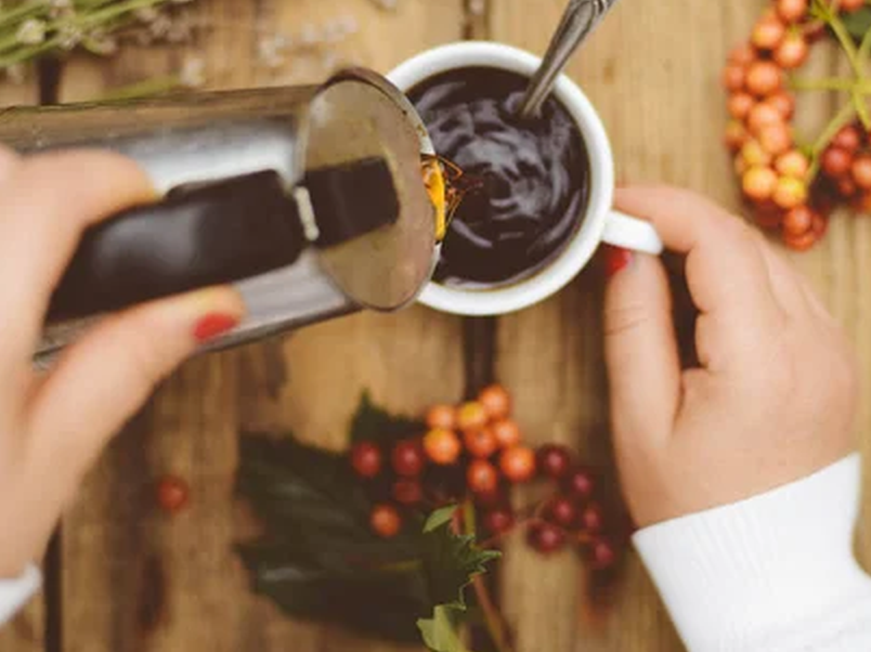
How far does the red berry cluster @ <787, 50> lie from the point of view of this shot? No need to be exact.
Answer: About 0.54 m.
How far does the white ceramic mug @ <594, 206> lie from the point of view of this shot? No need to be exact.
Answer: About 0.50 m.
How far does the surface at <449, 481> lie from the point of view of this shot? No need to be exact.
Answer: About 0.56 m.
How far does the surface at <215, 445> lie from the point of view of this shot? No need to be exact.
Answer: About 0.55 m.
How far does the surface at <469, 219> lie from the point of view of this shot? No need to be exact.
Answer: About 0.52 m.
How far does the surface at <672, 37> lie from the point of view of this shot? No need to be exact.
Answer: About 0.56 m.
